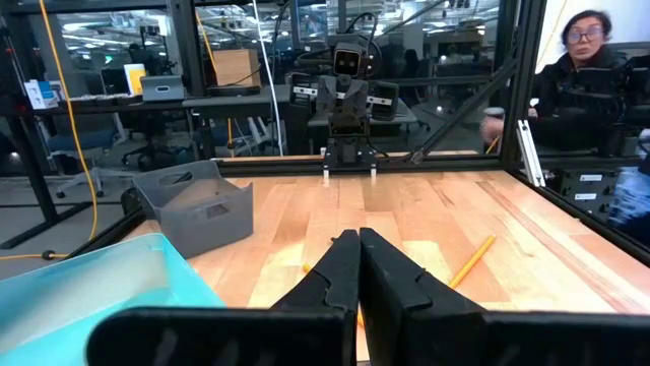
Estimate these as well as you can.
the teal bin @ (57, 299) in-plane TCP correction: Left 292 millimeters, down 170 millimeters.
the grey bin @ (199, 207) lateral side relative to the gripper: Left.
approach-axis distance from the fingertips to the grey bin @ (199, 207): 301 millimeters.
